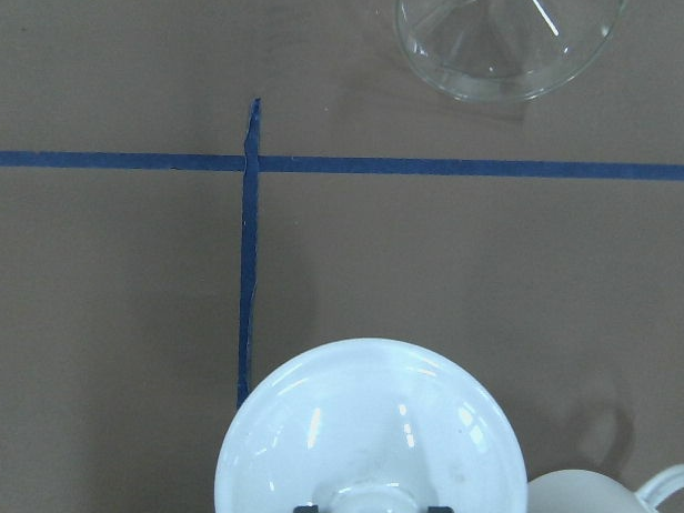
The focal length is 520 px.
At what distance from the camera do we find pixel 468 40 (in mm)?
317

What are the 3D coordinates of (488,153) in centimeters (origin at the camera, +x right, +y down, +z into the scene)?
(8.9, -6.3, 31.6)

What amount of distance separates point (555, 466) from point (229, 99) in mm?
298

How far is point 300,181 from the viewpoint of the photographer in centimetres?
31.5

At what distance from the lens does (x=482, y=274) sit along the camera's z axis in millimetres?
314

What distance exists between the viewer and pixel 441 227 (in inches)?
12.38

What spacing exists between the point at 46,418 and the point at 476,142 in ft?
1.022

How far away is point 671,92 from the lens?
0.318 meters

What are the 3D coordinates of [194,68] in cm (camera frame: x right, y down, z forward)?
(-9.0, -11.5, 31.6)

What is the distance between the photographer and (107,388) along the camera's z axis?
12.28 inches

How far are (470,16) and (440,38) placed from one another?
2.3cm

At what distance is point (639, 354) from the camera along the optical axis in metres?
0.314

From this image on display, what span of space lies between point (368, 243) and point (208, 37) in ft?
0.526

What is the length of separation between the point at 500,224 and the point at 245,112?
0.556ft

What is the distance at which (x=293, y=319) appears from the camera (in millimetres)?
312

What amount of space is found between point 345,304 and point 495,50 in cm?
18.1

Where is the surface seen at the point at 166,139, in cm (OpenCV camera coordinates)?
(-10.7, -7.1, 31.4)

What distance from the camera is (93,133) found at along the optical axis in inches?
12.38
